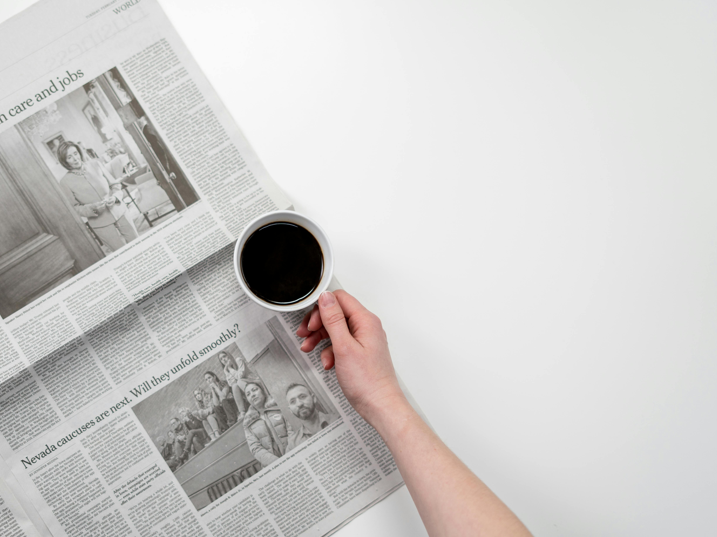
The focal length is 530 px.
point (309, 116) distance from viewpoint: 49.7cm
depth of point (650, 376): 51.3cm
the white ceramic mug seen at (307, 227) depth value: 45.3cm
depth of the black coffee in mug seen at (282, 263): 45.2cm
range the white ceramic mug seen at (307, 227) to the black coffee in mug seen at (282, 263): 3.8cm
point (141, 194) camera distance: 47.8cm
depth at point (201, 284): 48.3cm
